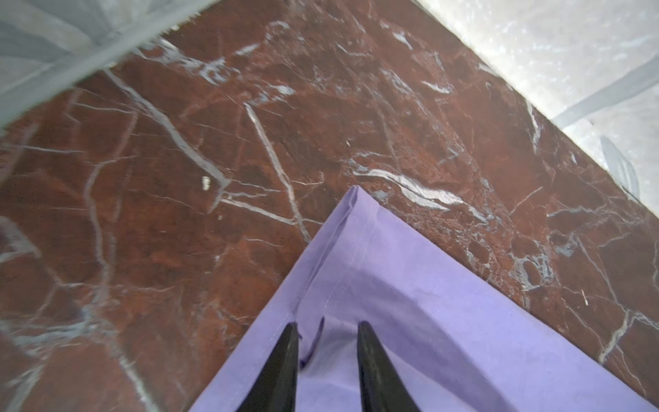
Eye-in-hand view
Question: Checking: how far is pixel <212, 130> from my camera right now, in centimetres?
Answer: It's roughly 15.9 cm from the lens.

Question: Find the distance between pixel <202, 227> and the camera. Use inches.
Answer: 5.6 in from the camera.

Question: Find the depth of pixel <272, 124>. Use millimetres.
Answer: Maybe 172 mm.

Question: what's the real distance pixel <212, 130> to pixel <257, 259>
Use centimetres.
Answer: Just about 8.8 cm.

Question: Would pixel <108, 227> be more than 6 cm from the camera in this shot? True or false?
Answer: True.

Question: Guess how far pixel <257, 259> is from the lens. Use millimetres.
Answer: Somewhere near 144 mm.

